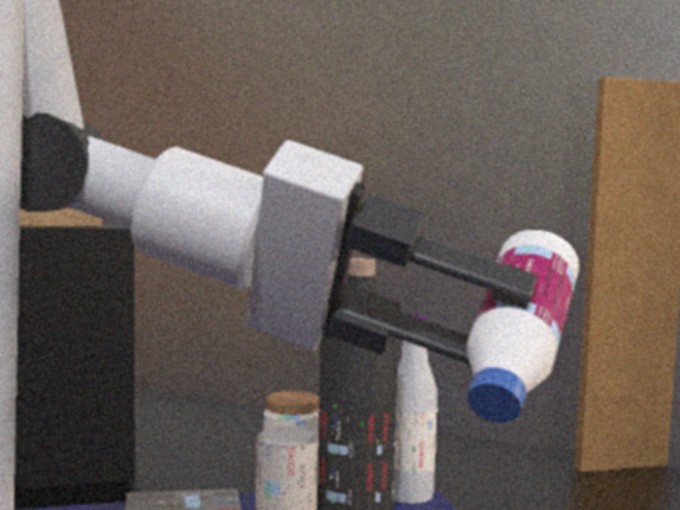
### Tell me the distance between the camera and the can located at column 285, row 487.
Approximately 1.056 m

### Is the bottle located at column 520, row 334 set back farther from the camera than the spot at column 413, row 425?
No

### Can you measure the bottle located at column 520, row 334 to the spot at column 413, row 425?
Approximately 0.696 m

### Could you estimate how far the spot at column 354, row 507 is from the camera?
Approximately 1.085 m

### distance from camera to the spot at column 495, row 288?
Approximately 0.550 m

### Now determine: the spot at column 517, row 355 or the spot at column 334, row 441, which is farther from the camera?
The spot at column 334, row 441

